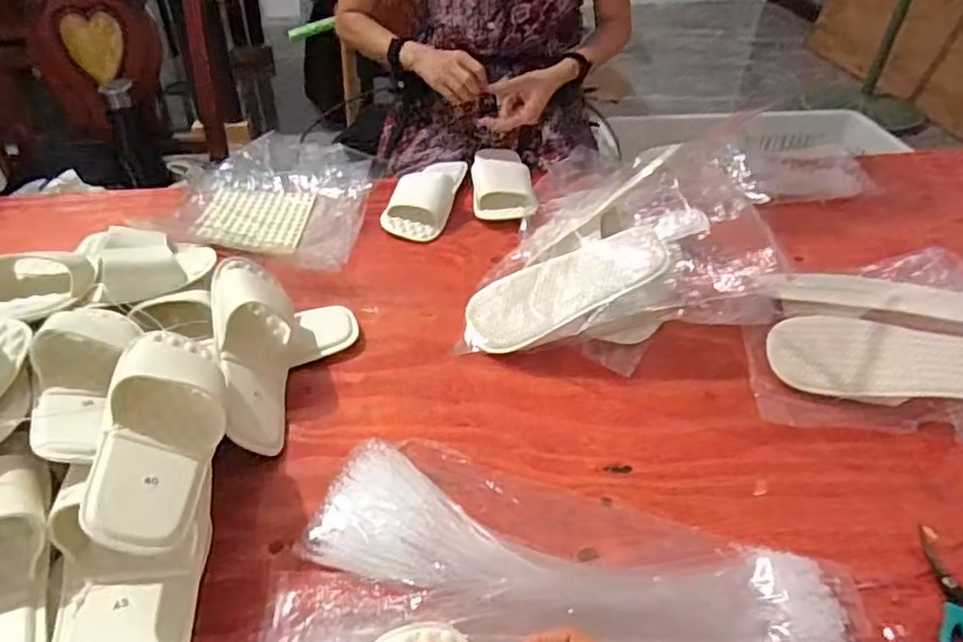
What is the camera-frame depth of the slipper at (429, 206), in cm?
99.2
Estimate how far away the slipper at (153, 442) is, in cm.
53.7
